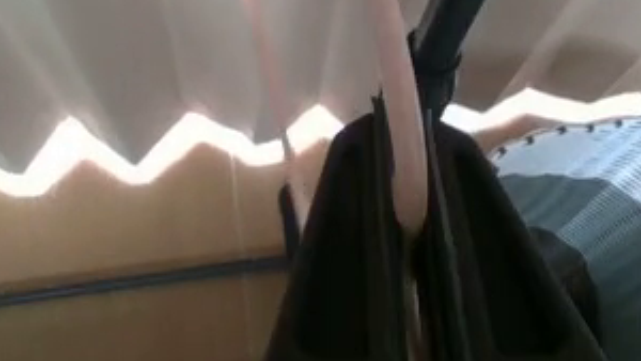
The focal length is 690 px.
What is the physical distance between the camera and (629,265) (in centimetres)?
86.8

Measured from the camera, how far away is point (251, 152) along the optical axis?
1.064 metres

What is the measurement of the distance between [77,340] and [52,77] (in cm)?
36.1

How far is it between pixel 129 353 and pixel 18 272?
19.4 centimetres

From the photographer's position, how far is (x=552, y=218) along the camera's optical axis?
943 mm

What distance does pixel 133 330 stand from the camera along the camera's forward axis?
987 millimetres

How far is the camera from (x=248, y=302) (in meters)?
1.010

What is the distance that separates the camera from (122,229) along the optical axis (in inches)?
40.13

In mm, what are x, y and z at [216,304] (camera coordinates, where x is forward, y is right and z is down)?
(1006, -145, 176)

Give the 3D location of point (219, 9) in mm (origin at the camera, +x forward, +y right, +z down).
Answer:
(816, -116, -200)

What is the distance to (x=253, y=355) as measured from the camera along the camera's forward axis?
993mm

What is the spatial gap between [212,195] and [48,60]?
309 mm

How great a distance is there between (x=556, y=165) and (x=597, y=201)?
0.098m

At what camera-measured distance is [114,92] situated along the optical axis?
960mm

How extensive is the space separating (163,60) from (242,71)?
4.85 inches

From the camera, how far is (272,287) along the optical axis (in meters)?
1.024

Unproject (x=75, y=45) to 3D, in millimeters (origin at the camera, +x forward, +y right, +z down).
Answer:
(819, -282, -157)
